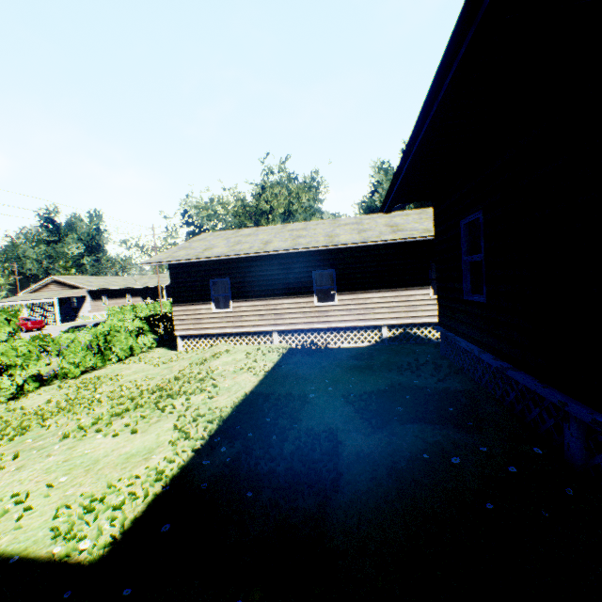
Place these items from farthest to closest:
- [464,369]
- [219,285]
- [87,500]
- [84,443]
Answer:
[219,285] > [464,369] > [84,443] > [87,500]

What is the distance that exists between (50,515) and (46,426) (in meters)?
4.58

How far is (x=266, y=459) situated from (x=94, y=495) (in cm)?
199

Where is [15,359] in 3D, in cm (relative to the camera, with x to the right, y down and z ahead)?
(-917, 189, 967)

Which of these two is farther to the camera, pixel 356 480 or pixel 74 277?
pixel 74 277

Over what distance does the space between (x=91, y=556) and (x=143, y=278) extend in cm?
6003

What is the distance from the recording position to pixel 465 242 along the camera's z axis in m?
6.06

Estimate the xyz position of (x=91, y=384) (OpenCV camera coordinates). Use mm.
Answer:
(-7219, 2871, 10383)

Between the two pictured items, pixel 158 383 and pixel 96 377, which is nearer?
pixel 158 383

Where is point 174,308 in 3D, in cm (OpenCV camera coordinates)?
(-628, 35, 1494)

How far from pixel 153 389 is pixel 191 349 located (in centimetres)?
777

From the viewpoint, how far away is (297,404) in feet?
18.4

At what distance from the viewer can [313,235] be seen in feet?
47.3

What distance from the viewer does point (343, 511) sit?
2957 millimetres

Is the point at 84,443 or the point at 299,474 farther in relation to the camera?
the point at 84,443

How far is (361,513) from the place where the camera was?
2.92 m

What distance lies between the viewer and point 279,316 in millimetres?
14078

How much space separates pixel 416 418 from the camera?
15.3 feet

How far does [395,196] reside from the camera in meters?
6.89

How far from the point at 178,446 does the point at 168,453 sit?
0.20 meters

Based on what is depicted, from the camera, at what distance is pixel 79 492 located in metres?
3.56

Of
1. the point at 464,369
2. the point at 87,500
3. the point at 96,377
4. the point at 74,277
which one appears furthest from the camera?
the point at 74,277

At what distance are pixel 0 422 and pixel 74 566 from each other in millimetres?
7456
